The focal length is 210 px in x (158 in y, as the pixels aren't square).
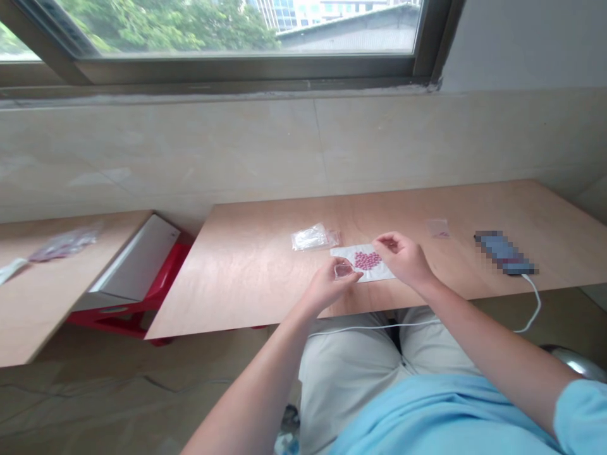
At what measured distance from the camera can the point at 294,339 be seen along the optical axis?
31.7 centimetres

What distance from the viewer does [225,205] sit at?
0.792 metres

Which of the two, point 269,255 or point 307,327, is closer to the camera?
point 307,327

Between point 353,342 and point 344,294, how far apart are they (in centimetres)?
11.9

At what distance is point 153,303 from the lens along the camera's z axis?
29.28 inches

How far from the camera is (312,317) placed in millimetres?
341

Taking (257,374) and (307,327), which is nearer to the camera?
(257,374)

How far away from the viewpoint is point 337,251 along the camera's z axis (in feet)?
1.808

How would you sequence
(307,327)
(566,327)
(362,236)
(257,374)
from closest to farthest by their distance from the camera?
(257,374)
(307,327)
(362,236)
(566,327)

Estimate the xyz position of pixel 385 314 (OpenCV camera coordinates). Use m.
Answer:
(0.230, 0.328, 0.542)

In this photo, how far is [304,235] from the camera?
595 millimetres

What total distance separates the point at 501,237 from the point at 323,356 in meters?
0.595

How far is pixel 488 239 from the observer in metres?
0.464

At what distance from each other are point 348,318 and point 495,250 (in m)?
0.444

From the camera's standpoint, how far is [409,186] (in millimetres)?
684

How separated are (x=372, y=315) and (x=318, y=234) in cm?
31.6

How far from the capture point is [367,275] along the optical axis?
47.4 cm

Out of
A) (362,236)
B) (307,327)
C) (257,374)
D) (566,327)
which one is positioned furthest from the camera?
(566,327)

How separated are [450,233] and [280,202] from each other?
571 mm

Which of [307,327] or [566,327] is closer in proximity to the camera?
[307,327]

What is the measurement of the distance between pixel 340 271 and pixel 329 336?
181mm

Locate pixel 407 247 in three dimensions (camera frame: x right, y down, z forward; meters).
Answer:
(0.171, 0.044, 0.310)

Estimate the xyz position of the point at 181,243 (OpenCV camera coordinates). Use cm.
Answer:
(-44.0, 8.1, 91.9)
